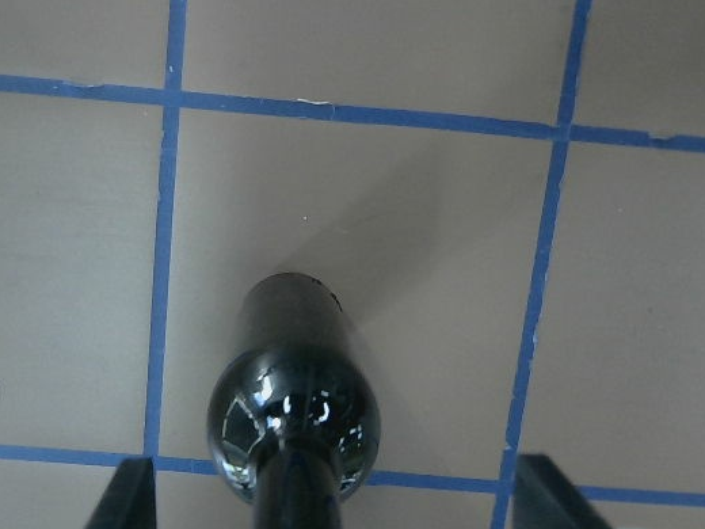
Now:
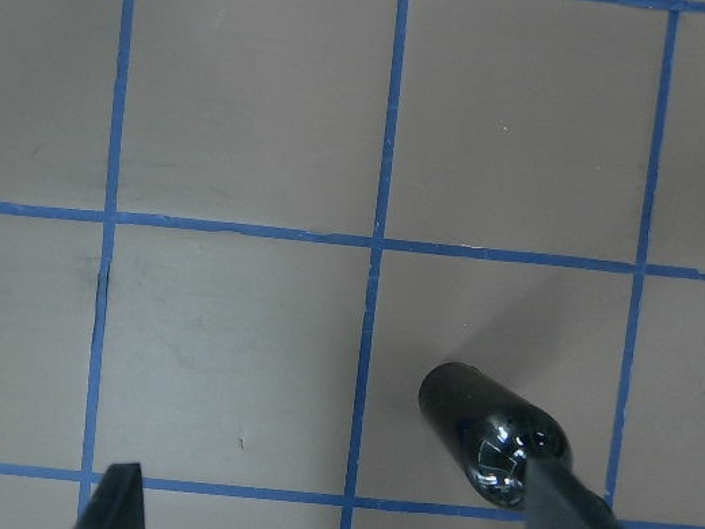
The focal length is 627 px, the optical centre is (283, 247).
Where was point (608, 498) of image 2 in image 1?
[508, 456]
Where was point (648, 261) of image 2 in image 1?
[576, 120]
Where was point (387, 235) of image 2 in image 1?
[185, 86]
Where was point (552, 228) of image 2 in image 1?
[432, 72]
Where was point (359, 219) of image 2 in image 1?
[143, 62]
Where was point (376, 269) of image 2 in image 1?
[172, 137]
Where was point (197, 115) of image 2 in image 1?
out of view
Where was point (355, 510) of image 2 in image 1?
[160, 475]
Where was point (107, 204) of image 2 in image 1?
out of view
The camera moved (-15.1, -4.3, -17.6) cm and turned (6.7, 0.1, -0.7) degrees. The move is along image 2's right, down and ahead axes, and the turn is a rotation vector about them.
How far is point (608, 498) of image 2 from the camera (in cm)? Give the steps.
Same point in image 1: (508, 456)
Lens distortion: small
With the camera's turn undone = (508, 456) rotated by (-6.7, -0.1, 0.7) degrees = (514, 544)
Parallax in x = 514 - 608 = -94 px
Pixels from centre = 514 - 283 = 231 px
Depth = (focal length * move right - pixels from centre * move ahead) / parallax = (627 * (-15.1) - 231 * (-17.6)) / (-94) = (-9467.7 - (-4065.6)) / (-94) = -5402.1 / (-94) = 57.5 cm
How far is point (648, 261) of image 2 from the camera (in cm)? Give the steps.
Same point in image 1: (576, 120)
Lens distortion: small
With the camera's turn undone = (576, 120) rotated by (-6.7, -0.1, 0.7) degrees = (571, 198)
Parallax in x = 571 - 648 = -77 px
Pixels from centre = 571 - 283 = 288 px
Depth = (focal length * move right - pixels from centre * move ahead) / parallax = (627 * (-15.1) - 288 * (-17.6)) / (-77) = (-9467.7 - (-5068.8)) / (-77) = -4398.9 / (-77) = 57.1 cm
